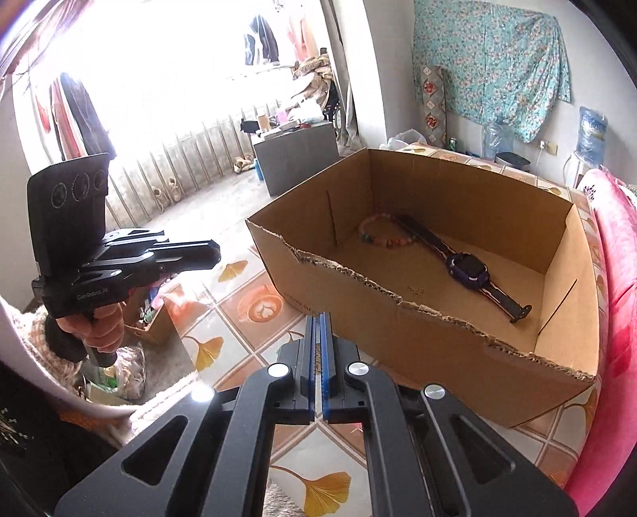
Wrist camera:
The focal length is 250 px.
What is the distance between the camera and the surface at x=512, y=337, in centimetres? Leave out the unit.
19.0

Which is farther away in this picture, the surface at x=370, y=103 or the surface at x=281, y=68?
surface at x=281, y=68

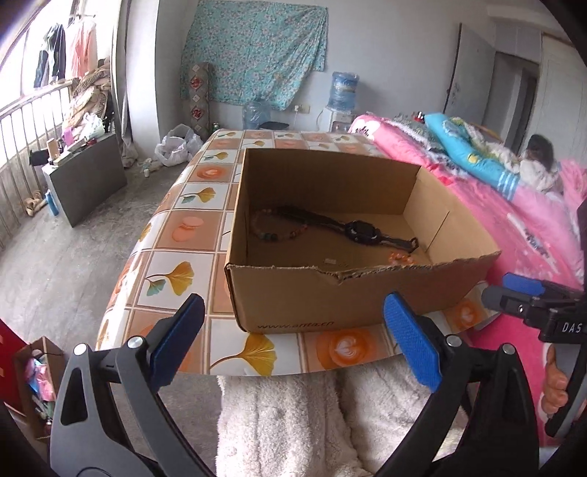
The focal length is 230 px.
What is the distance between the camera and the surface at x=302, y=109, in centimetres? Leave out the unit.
202.5

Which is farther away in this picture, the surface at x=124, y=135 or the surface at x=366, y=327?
surface at x=124, y=135

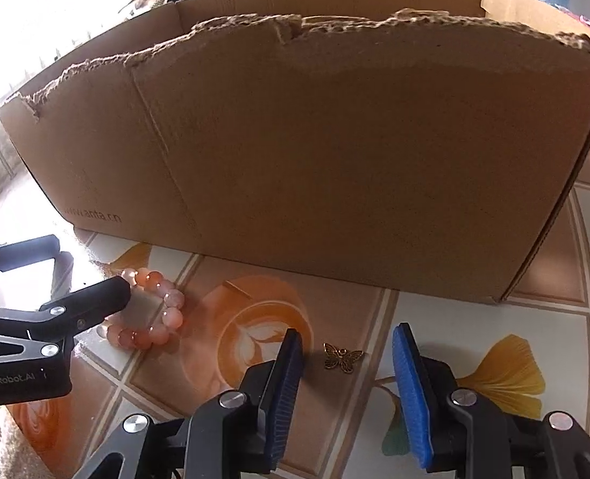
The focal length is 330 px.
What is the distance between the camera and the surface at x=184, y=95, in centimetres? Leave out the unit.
9.3

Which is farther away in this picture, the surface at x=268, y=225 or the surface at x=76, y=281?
surface at x=76, y=281

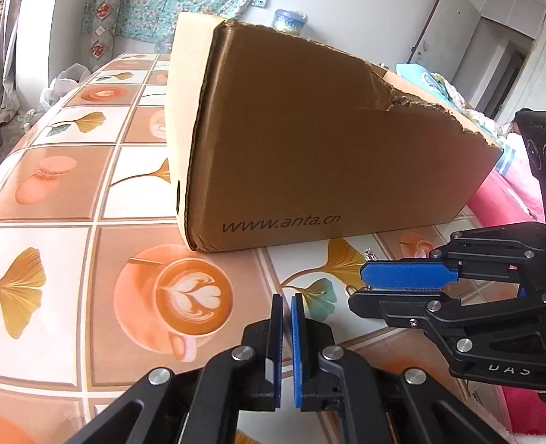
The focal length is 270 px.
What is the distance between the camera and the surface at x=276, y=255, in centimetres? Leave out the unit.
16.0

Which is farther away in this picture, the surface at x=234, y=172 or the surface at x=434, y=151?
surface at x=434, y=151

